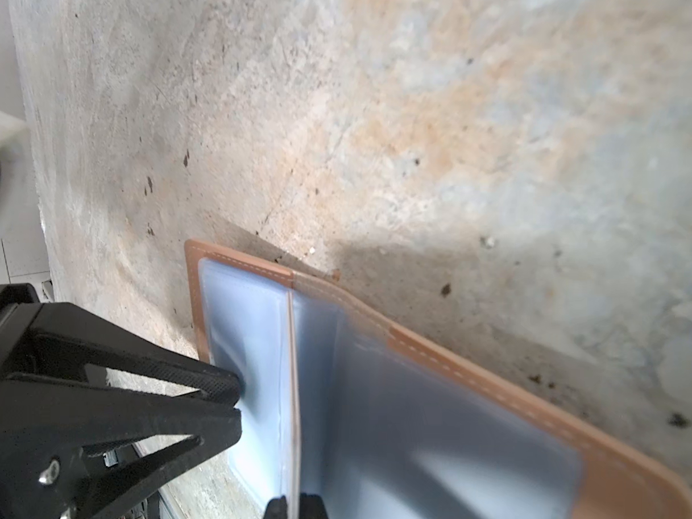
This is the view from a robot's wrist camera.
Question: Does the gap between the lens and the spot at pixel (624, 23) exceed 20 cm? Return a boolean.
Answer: False

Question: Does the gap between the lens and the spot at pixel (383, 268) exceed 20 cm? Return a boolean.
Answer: False

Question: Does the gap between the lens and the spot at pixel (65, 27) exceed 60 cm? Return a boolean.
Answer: False

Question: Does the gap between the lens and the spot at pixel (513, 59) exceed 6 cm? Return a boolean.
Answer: True

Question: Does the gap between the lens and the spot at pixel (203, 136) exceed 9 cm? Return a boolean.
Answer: True

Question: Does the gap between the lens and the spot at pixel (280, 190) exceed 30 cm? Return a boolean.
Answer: False

